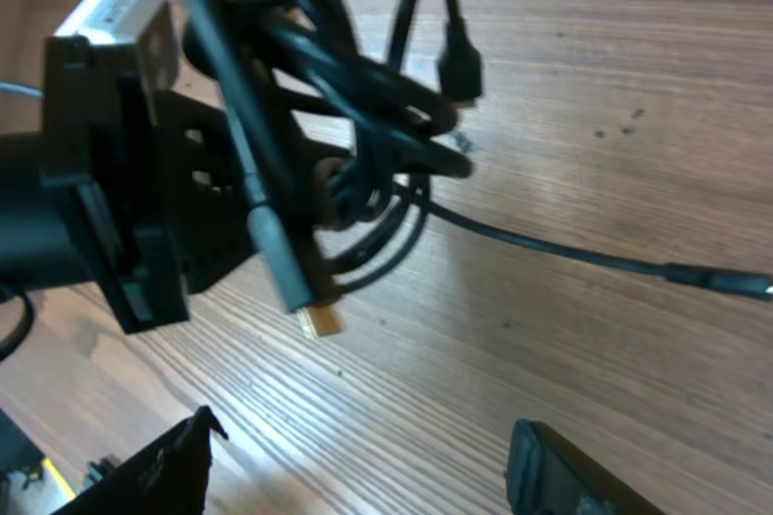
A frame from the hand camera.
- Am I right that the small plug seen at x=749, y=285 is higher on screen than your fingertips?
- Yes.
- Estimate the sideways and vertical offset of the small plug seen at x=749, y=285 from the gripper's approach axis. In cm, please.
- Right 19.8 cm / down 5.4 cm.
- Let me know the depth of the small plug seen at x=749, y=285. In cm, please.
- 26.7 cm.
